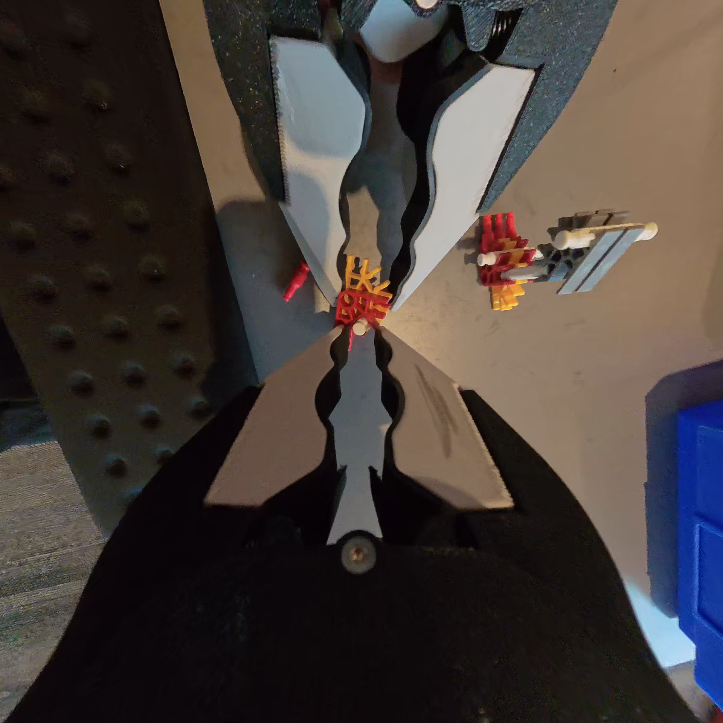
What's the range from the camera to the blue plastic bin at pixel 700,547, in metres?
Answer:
Roughly 0.189 m
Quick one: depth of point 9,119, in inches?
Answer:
Roughly 4.6 in
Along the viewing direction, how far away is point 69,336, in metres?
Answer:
Roughly 0.136 m
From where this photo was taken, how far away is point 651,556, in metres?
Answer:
Roughly 0.226 m
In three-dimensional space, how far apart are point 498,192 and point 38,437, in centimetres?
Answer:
Roughly 48.3 cm
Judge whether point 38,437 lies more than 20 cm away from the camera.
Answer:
Yes
